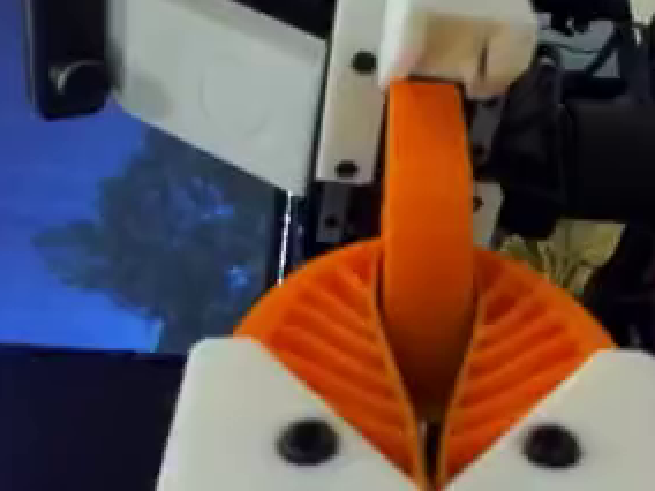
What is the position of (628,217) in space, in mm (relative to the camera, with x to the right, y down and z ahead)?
(153, -14, 416)

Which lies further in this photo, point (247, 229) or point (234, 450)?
point (247, 229)

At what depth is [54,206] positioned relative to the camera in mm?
2719

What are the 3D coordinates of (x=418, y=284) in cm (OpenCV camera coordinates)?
(1.9, 0.8, 16.9)

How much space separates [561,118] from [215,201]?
2406 mm

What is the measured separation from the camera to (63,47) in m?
0.329

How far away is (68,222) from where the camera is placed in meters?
2.702

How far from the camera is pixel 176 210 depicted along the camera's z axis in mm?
2740

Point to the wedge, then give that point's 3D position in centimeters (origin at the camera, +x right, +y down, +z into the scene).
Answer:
(425,259), at (2.0, 0.3, 16.9)

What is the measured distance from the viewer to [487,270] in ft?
0.573

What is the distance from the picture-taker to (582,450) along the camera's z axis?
0.134 metres

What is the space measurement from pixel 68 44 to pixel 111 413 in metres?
1.829

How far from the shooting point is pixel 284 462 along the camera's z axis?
0.446 feet

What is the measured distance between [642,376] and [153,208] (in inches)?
104.79

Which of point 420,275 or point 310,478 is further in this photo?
point 420,275

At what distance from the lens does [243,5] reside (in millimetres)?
314

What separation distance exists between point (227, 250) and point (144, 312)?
0.313 m

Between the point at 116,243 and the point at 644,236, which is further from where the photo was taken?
the point at 116,243
